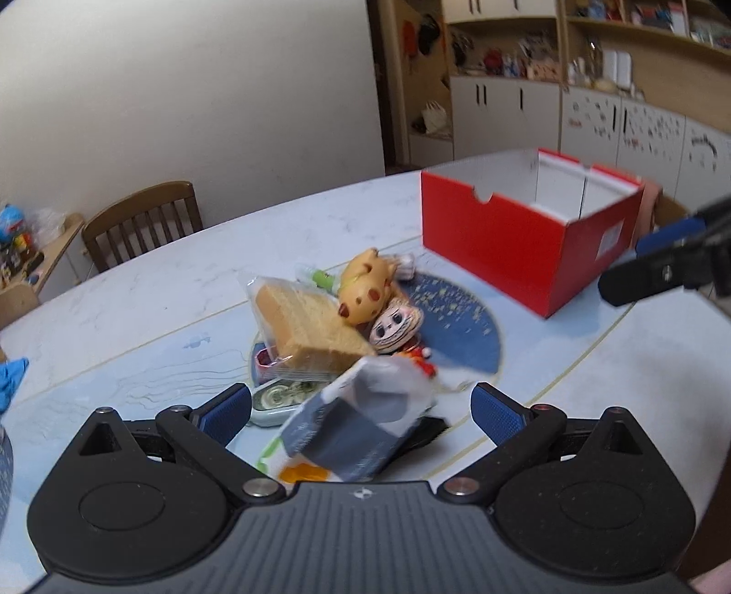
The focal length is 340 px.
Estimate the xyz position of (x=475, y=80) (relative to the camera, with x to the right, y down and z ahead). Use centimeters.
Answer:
(84.4, -166.2, 204.3)

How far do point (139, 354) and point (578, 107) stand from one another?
229.0cm

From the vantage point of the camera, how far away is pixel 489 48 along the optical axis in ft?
6.726

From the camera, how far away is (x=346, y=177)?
4.729ft

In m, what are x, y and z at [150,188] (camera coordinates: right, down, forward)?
(-0.740, -0.409, 0.985)

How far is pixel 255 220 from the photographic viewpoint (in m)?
0.620

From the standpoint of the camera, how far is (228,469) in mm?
65

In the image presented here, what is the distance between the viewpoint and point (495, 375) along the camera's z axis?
0.279 metres

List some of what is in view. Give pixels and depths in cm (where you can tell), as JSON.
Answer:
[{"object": "cloth-draped chair", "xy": [658, 205]}, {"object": "open red box", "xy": [497, 238], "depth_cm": 34.1}, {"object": "yellow spotted toy", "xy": [365, 287], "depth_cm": 30.7}, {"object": "round face charm", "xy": [394, 322], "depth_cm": 29.8}, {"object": "round tin", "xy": [278, 397], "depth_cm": 27.0}, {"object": "grey-white pouch", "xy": [360, 422], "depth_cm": 18.6}]

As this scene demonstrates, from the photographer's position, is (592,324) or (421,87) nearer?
(592,324)

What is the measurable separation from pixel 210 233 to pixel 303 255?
0.814 ft

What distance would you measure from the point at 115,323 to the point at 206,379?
23.2 centimetres

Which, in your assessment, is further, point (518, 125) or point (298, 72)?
point (518, 125)

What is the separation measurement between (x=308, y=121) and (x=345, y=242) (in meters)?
0.986

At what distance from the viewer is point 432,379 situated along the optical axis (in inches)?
11.23

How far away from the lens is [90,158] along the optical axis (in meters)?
0.843

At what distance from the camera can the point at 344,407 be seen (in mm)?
183

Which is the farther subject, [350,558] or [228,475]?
[228,475]
